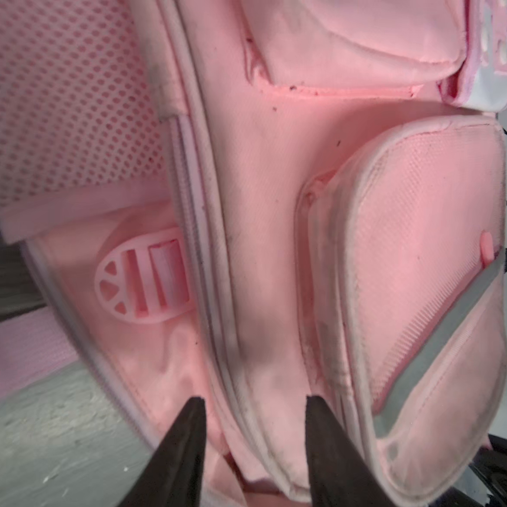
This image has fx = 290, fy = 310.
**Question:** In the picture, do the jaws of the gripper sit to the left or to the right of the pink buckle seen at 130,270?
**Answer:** right

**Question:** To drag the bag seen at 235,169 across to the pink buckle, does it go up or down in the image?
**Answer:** down

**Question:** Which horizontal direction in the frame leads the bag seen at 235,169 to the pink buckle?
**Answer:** left

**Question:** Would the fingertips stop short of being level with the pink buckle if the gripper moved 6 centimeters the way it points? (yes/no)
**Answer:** no

